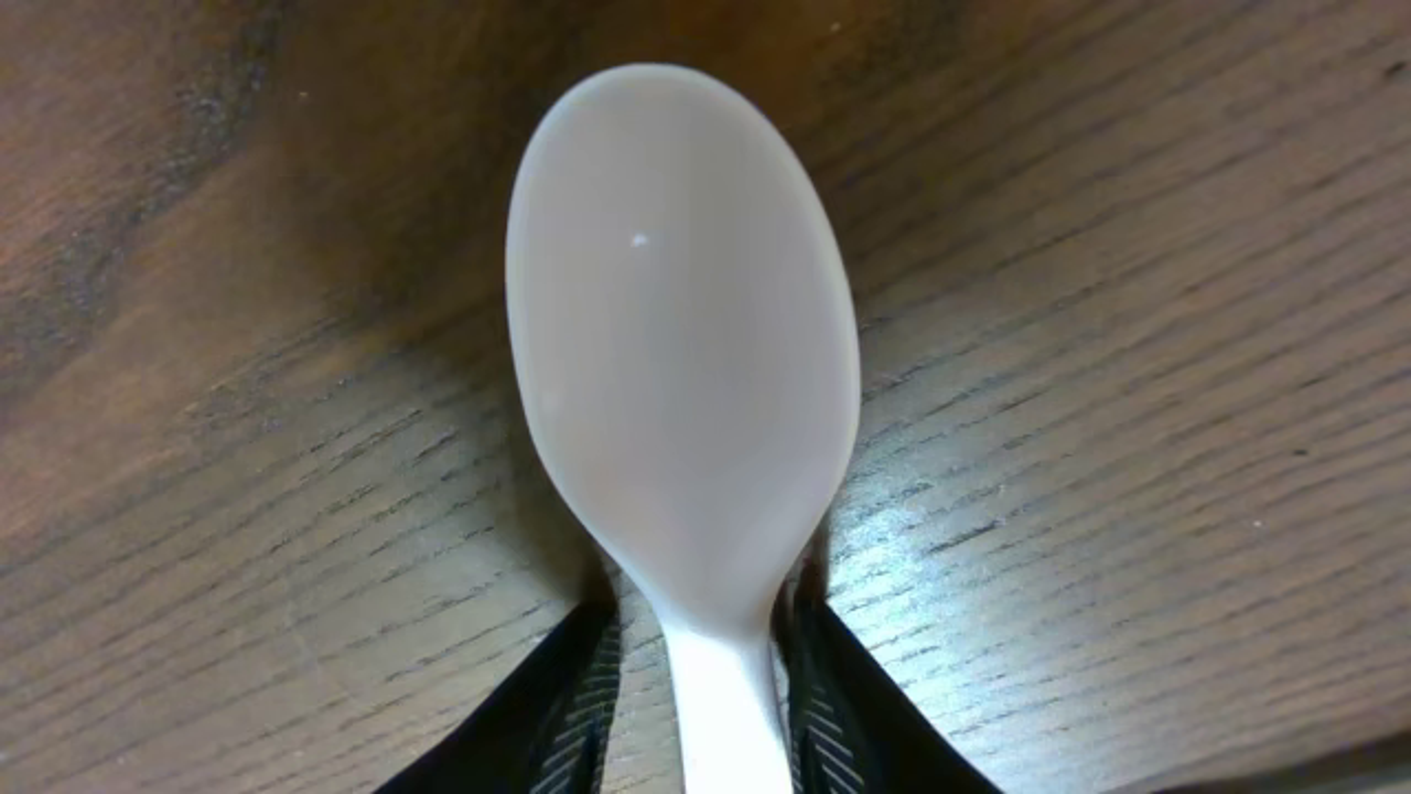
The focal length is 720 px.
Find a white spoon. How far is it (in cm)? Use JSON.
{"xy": [684, 331], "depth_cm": 6.9}
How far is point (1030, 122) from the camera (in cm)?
6.4
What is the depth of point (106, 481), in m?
0.086
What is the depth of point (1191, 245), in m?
0.069
